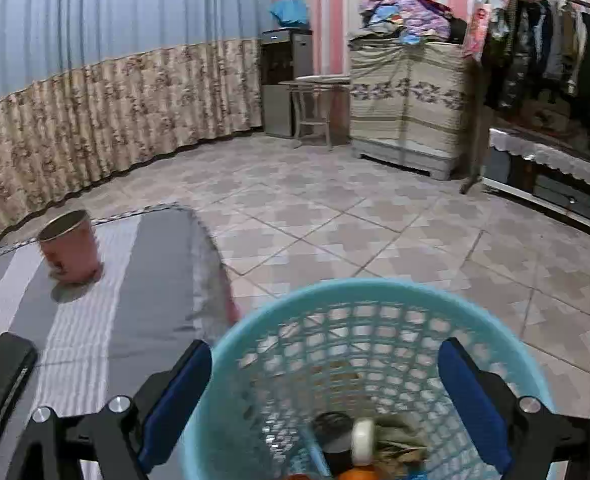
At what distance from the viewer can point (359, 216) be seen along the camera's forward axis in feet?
4.599

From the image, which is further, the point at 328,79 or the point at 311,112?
the point at 311,112

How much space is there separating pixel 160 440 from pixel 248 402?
17.7 centimetres

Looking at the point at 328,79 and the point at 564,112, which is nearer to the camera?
the point at 564,112

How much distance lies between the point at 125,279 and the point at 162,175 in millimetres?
2038

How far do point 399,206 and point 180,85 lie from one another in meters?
2.051

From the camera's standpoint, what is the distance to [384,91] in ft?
5.674

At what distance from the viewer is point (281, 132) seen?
2.734 m

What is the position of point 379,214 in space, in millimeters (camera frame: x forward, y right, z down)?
(1403, 392, -121)

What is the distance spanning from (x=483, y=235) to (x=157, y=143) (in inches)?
96.76

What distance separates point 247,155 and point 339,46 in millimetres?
1245

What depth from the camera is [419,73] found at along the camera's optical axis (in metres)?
1.520

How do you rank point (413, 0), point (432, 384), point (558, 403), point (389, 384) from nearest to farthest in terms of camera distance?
1. point (432, 384)
2. point (389, 384)
3. point (558, 403)
4. point (413, 0)

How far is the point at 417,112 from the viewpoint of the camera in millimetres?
1647

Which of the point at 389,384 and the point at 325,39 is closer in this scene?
the point at 389,384

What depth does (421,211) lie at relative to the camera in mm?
1426

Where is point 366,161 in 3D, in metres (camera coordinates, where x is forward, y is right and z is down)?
(2.075, 0.492, -0.551)

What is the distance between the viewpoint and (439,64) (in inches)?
55.78

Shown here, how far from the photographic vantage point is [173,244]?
1.201 feet

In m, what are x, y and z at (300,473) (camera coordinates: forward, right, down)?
(0.296, 0.000, 0.279)

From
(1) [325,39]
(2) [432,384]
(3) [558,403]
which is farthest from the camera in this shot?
(1) [325,39]

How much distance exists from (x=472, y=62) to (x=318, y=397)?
183.0cm

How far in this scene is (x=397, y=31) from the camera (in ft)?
4.823
